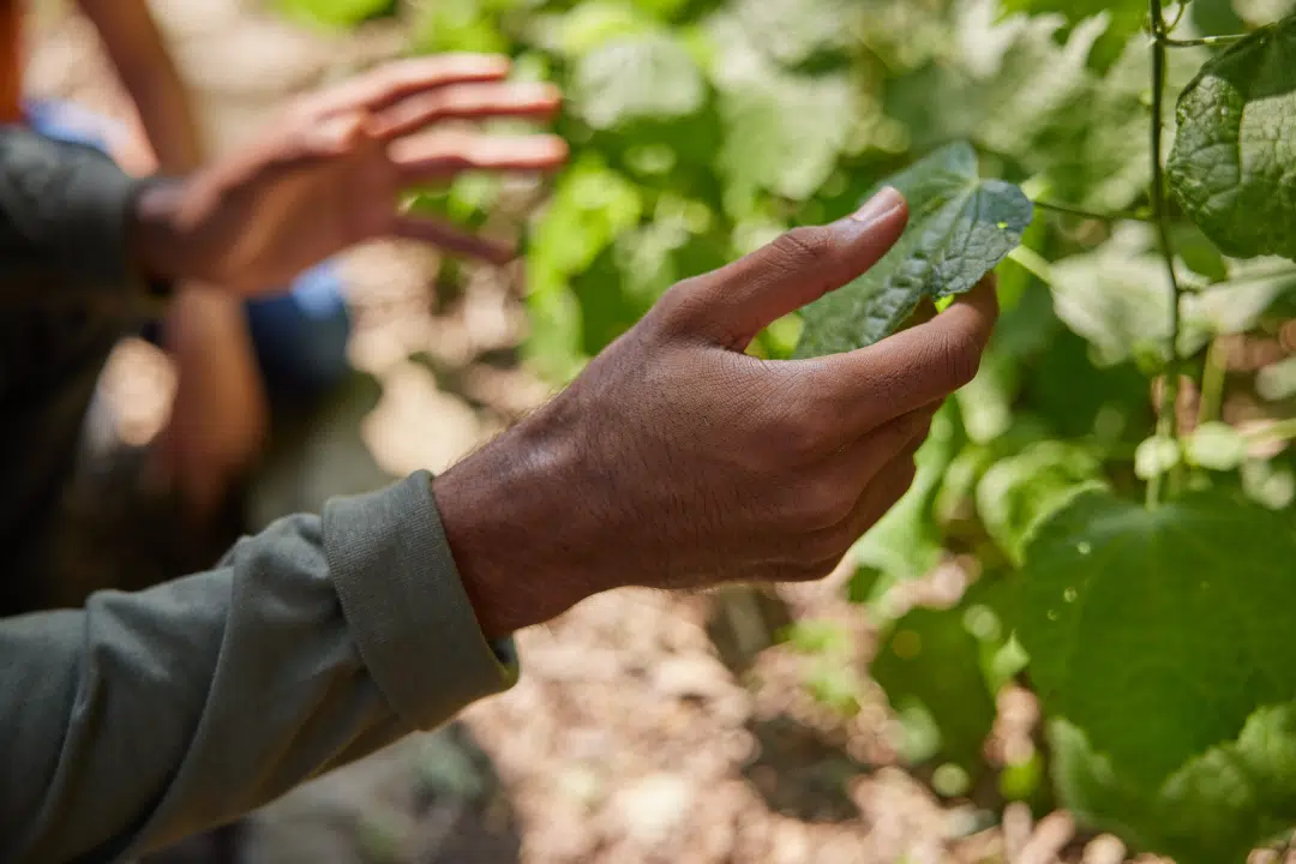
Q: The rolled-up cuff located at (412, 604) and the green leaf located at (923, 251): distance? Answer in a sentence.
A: The rolled-up cuff located at (412, 604) and the green leaf located at (923, 251) are 202 millimeters apart.
